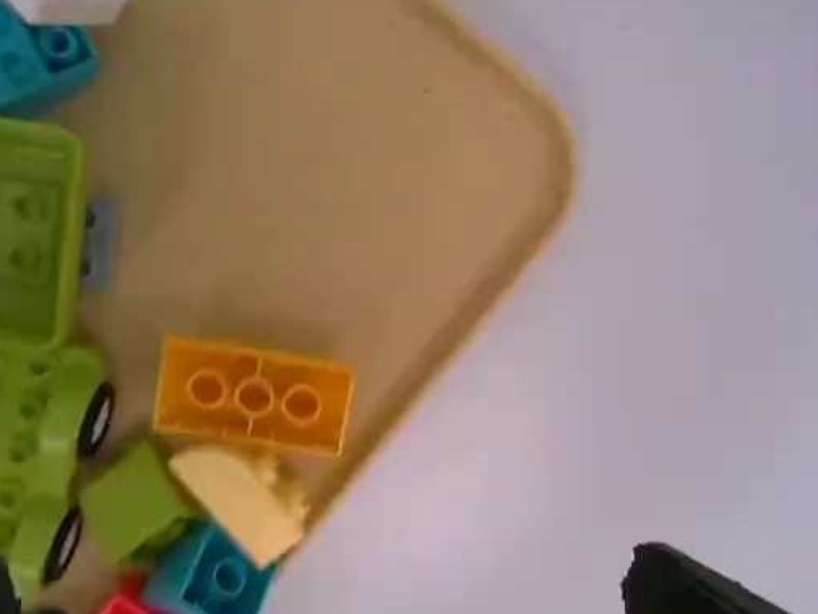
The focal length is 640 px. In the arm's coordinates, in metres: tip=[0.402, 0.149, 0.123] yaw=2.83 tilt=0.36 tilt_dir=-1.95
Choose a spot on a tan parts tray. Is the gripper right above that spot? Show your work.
Tan parts tray: at (437, 52)
Spot straight below the gripper: (314, 418)
Error right in the picture: about 0.044 m
Error up in the picture: about 0.127 m
Picture right, in the arm's axes = (cos(yaw), sin(yaw)) = (cos(2.83), sin(2.83)) = (-0.952, 0.307)
Picture up, in the arm's axes = (-sin(yaw), cos(yaw)) = (-0.307, -0.952)
Move = error right * picture right + error up * picture up = 0.044 * (-0.952, 0.307) + 0.127 * (-0.307, -0.952) = (-0.081, -0.107) m
Goal = tip + move = (0.402, 0.149) + (-0.081, -0.107) = (0.321, 0.042) m
Length of the move = sqrt((-0.081)^2 + (-0.107)^2) = 0.134 m
Lined up (within 0.02 m)? 0.134 >= 0.02, so no
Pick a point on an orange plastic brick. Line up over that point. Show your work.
Orange plastic brick: at (255, 397)
Spot straight below the gripper: (314, 418)
Error right in the picture: about -0.020 m
Error up in the picture: about 0.007 m
Picture right, in the arm's axes = (cos(yaw), sin(yaw)) = (cos(2.83), sin(2.83)) = (-0.952, 0.307)
Picture up, in the arm's axes = (-sin(yaw), cos(yaw)) = (-0.307, -0.952)
Move = error right * picture right + error up * picture up = -0.020 * (-0.952, 0.307) + 0.007 * (-0.307, -0.952) = (0.017, -0.013) m
Goal = tip + move = (0.402, 0.149) + (0.017, -0.013) = (0.419, 0.136) m
Length of the move = sqrt(0.017^2 + (-0.013)^2) = 0.021 m
Lined up before the move (within 0.02 m)? 0.021 >= 0.02, so no
